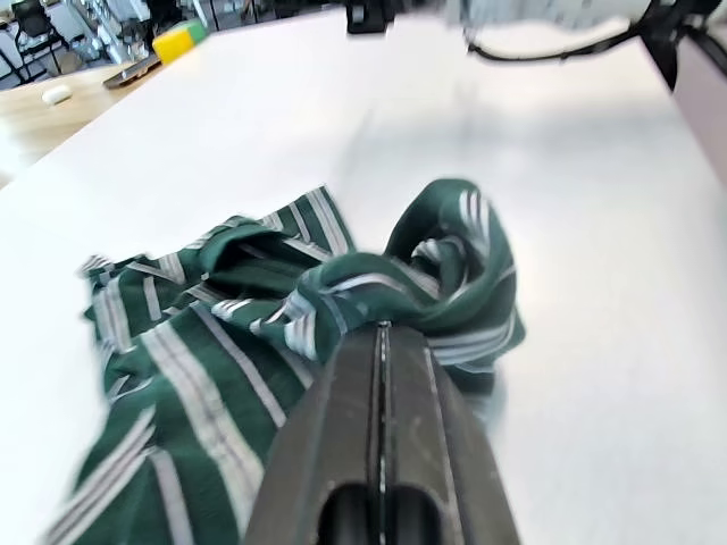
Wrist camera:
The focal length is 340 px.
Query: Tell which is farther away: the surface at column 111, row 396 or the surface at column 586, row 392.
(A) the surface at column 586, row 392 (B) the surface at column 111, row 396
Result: (B) the surface at column 111, row 396
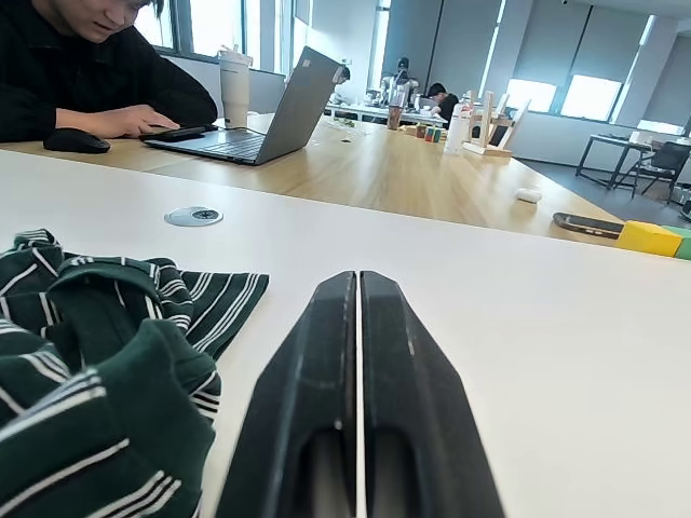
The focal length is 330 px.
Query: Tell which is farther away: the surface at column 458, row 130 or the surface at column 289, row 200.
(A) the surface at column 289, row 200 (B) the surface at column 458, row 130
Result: (B) the surface at column 458, row 130
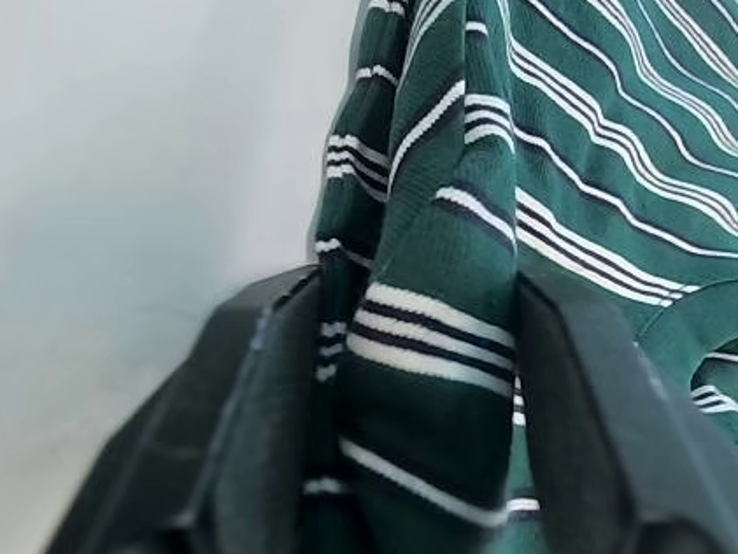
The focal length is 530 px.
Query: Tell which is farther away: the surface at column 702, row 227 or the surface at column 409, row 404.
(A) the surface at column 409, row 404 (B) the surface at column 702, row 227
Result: (B) the surface at column 702, row 227
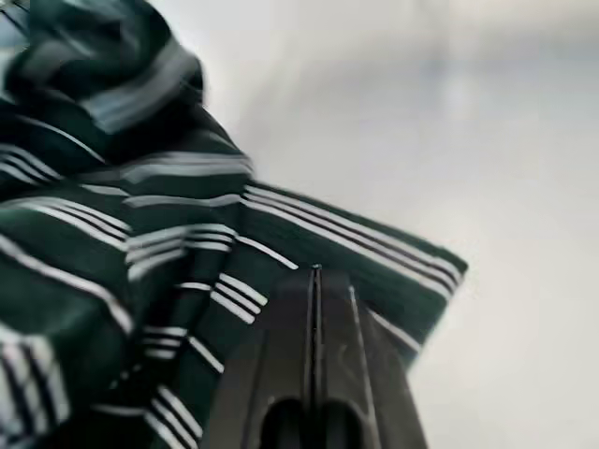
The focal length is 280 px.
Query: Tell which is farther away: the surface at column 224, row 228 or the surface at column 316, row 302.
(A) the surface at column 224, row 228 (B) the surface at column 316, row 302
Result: (A) the surface at column 224, row 228
